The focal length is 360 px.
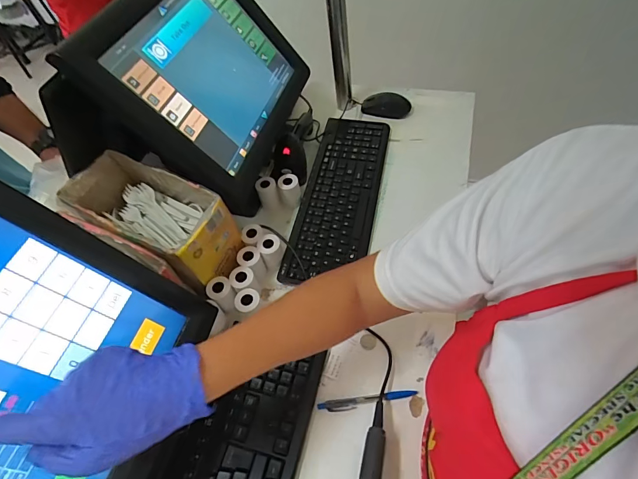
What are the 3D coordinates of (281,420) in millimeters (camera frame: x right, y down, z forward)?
(-50, 240, 484)

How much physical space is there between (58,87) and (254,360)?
0.43m

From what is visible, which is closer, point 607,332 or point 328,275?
point 607,332

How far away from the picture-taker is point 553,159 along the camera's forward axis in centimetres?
23.4

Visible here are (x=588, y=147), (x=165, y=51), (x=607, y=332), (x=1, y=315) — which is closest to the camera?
(x=607, y=332)

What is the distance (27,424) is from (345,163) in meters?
0.61

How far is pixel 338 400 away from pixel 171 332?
0.24 metres

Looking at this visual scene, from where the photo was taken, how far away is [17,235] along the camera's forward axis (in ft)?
1.11

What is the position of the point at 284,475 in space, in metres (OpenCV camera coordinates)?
(-0.043, 0.293, 0.454)

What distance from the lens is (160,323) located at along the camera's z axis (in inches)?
16.56

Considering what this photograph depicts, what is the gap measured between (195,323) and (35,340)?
6.09 inches

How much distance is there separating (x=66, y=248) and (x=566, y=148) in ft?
1.43

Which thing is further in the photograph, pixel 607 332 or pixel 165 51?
pixel 165 51

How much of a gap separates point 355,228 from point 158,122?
1.152 feet

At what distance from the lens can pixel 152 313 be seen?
1.363 feet

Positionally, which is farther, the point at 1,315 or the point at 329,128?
the point at 329,128

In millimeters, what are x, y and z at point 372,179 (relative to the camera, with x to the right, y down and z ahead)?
(104, -117, 710)

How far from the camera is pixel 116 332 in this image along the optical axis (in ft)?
1.28

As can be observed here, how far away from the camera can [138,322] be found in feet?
1.33

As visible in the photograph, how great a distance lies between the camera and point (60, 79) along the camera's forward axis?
17.88 inches

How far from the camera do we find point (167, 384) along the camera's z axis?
293 millimetres

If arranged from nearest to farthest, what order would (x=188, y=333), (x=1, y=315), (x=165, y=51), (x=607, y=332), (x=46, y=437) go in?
1. (x=607, y=332)
2. (x=46, y=437)
3. (x=1, y=315)
4. (x=188, y=333)
5. (x=165, y=51)

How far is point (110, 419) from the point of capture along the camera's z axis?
272 mm
